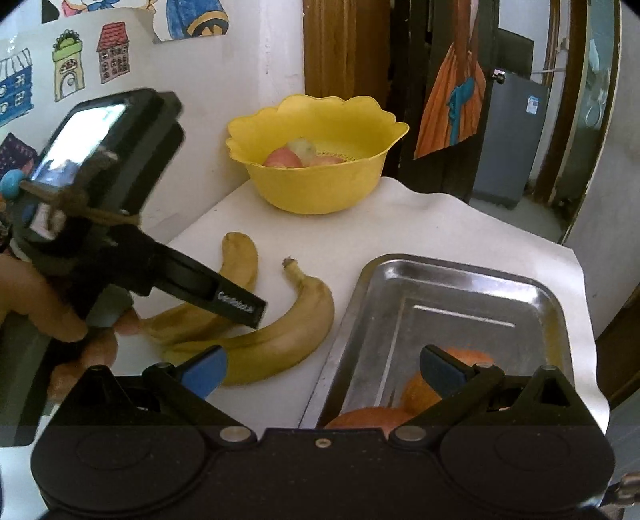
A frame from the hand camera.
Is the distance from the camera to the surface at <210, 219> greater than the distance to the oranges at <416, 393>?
yes
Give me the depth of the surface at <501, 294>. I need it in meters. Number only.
0.255
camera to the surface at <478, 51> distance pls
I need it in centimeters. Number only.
70.1
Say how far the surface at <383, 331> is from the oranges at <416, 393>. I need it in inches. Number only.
3.4
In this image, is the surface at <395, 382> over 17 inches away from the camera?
no
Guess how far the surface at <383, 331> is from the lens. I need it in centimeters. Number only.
23.9
